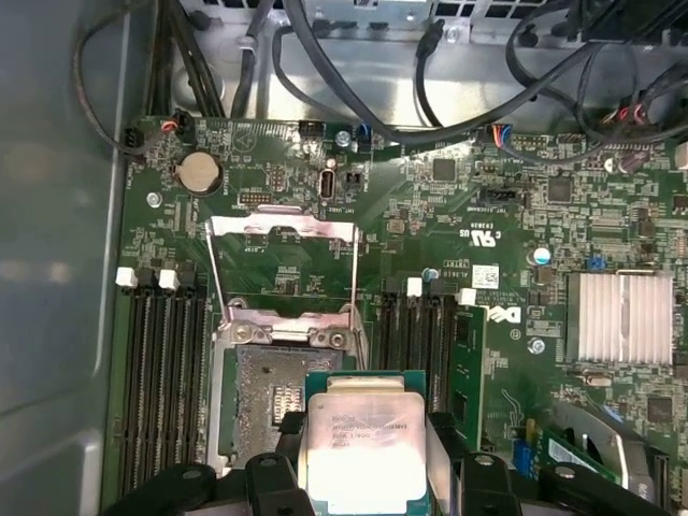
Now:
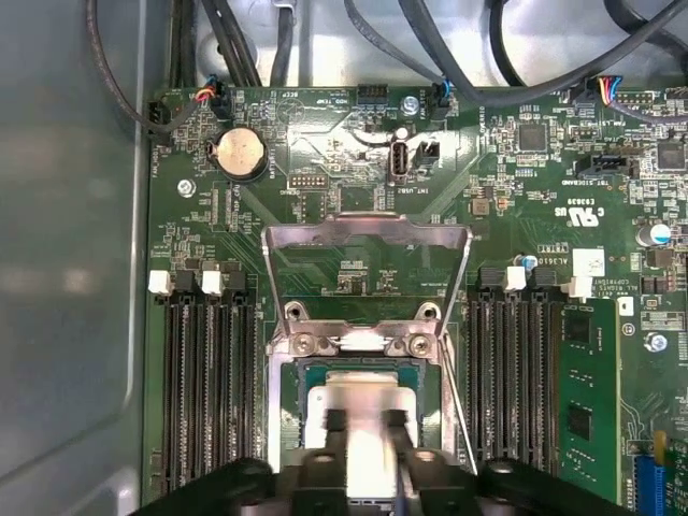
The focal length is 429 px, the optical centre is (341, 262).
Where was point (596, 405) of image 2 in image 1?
[469, 393]
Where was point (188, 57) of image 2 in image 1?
[164, 87]
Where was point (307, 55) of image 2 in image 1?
[265, 90]
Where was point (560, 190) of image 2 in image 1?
[465, 215]
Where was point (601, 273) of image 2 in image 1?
[495, 286]
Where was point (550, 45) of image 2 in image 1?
[471, 91]
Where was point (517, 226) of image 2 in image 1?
[427, 243]
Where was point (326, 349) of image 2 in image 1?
[261, 339]
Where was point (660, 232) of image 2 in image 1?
[541, 254]
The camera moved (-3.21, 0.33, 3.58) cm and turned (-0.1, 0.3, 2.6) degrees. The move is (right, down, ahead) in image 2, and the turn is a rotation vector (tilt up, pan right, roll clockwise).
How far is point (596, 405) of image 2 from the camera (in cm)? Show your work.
Match in image 1: (469, 393)
Lens distortion: small
Corrected for the turn = (469, 393) rotated by (0.1, -0.3, -2.6) degrees = (472, 386)
Disparity in x = 472 - 596 = -124 px
Pixels from centre = 472 - 341 = 131 px
Depth = (focal length * move right - pixels from centre * move ahead) / disparity = (429 * (-3.21) - 131 * 3.58) / (-124) = (-1377.09 - 468.98) / (-124) = -1846.07 / (-124) = 14.9 cm
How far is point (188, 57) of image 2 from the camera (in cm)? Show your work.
Match in image 1: (164, 87)
Lens distortion: small
Corrected for the turn = (164, 87) rotated by (0.1, -0.3, -2.6) degrees = (153, 94)
Disparity in y = 94 - 57 = 37 px
Pixels from centre = 94 - 262 = -168 px
Depth = (focal length * move down - pixels from centre * move ahead) / disparity = (429 * 0.33 - (-168) * 3.58) / 37 = (141.57 - (-601.44)) / 37 = 743.01 / 37 = 20.1 cm
